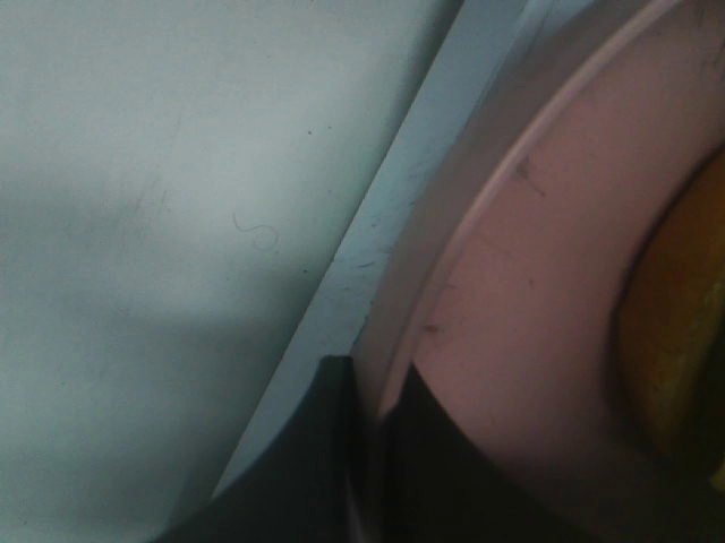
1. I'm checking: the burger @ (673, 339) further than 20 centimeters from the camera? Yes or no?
No
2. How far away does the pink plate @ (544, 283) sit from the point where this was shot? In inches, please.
Around 5 inches
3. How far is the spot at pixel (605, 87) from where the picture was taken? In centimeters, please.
Around 11 centimeters
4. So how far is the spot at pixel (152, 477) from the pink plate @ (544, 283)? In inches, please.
Around 5 inches
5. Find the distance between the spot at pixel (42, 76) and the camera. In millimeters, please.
Around 134 millimeters
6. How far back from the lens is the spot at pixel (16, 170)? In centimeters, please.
Around 14 centimeters
